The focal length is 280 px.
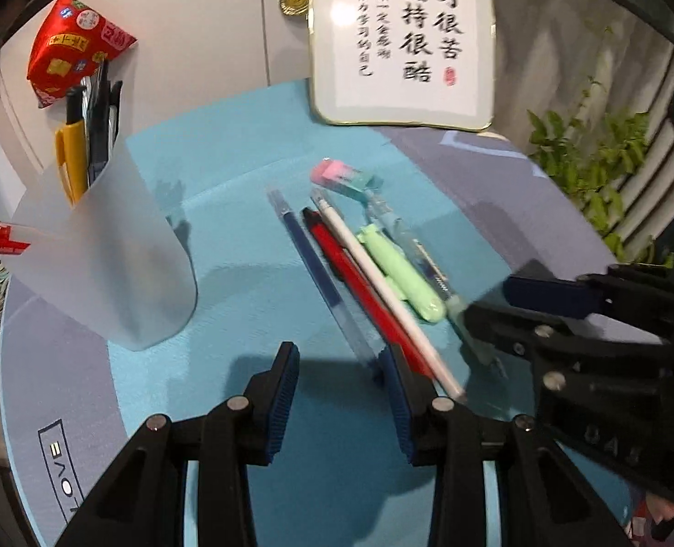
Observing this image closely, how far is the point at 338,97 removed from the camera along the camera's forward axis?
8.51 inches

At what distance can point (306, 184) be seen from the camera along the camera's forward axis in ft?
0.622

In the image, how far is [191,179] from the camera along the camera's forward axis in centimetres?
19.4

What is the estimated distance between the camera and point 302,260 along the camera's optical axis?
0.515 ft

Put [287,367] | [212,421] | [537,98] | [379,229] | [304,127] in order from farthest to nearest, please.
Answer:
[537,98], [304,127], [379,229], [287,367], [212,421]

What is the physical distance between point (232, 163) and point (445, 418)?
22.0 centimetres

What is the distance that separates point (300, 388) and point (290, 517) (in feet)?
0.210

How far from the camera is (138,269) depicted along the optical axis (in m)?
0.095

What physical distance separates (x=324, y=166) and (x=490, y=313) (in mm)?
142

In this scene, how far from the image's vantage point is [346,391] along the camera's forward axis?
121mm

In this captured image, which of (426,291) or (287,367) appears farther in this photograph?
(426,291)

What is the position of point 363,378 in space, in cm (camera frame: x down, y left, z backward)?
(4.9, -1.2, -12.4)

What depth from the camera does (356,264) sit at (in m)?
0.152

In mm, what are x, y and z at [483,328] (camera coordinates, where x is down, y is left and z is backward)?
(25, -66, -112)

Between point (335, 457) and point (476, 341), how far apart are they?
89 mm

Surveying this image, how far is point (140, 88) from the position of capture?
0.326m

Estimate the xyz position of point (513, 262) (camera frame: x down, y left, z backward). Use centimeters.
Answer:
(-0.8, -11.8, -16.2)

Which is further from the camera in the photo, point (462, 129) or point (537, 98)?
point (537, 98)

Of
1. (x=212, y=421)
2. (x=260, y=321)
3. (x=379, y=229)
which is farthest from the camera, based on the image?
(x=379, y=229)

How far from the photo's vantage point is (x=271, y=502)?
0.299 ft

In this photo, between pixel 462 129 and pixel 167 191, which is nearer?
pixel 167 191

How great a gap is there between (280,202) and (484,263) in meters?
0.138

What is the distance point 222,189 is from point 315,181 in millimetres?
68
